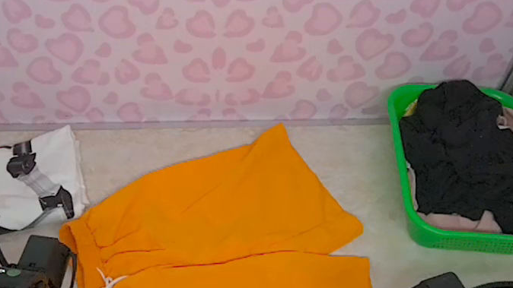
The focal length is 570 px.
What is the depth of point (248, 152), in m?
1.156
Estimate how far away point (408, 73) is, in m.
1.177
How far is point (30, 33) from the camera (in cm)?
109.4
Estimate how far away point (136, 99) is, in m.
1.222
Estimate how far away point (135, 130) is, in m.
1.232
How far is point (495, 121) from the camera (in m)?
1.057
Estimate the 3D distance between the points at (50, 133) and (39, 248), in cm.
48.3
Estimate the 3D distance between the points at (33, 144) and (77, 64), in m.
0.185
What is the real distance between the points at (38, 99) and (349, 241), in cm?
69.9
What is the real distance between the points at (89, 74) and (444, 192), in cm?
71.5
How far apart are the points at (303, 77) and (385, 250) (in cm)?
38.7
